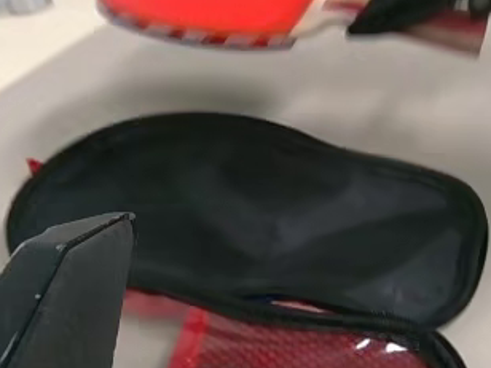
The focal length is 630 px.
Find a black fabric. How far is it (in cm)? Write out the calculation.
Location: (251, 209)
Endpoints: (26, 183), (485, 239)
Apparent span = sqrt((485 - 26)^2 + (239 - 183)^2) = 462 px
True span: about 27.6 cm
Depth = focal length * true span / apparent span = 630 * 27.6 / 462 = 37.6 cm
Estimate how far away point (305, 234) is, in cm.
33.5
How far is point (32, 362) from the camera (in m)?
0.065
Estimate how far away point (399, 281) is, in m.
0.301
